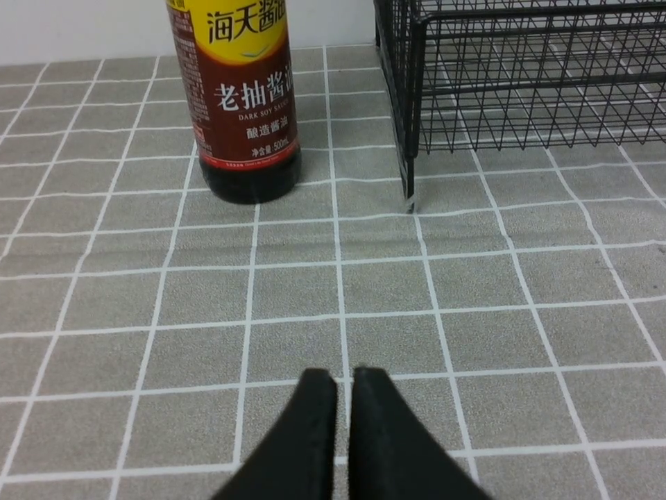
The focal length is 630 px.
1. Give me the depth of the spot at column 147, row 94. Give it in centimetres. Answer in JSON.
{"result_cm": 50.9}
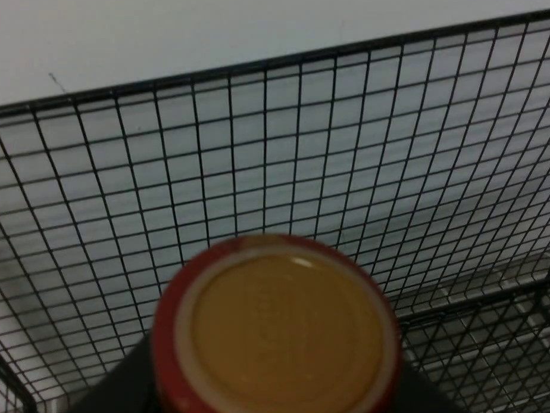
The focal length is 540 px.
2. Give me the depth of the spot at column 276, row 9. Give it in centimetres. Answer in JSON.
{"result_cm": 45.3}
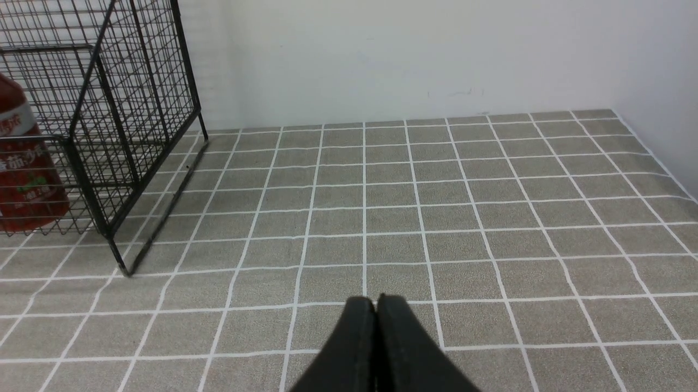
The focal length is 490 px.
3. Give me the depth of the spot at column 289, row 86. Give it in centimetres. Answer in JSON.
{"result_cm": 56.6}
